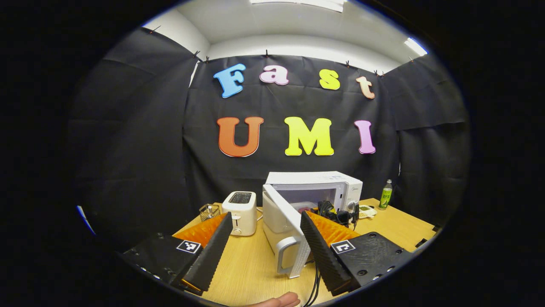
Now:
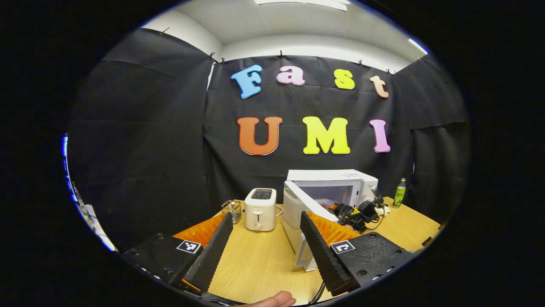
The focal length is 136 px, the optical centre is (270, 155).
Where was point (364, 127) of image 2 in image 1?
[349, 128]
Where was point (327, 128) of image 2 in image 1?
[310, 128]
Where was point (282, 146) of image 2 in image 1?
[263, 147]
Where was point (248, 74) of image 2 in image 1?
[231, 73]
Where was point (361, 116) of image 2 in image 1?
[345, 116]
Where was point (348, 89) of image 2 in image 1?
[333, 89]
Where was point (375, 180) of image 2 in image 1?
[360, 182]
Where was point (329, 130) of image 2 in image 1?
[312, 131]
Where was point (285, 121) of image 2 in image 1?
[266, 122]
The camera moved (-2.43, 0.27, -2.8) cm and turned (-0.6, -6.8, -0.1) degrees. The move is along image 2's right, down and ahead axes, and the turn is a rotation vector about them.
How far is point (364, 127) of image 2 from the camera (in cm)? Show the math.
Same point in image 1: (349, 128)
Lens distortion: too large to triangulate
Depth ≈ 81.0 cm
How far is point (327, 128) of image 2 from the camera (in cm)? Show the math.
Same point in image 1: (310, 128)
Lens distortion: too large to triangulate
Depth ≈ 86.5 cm
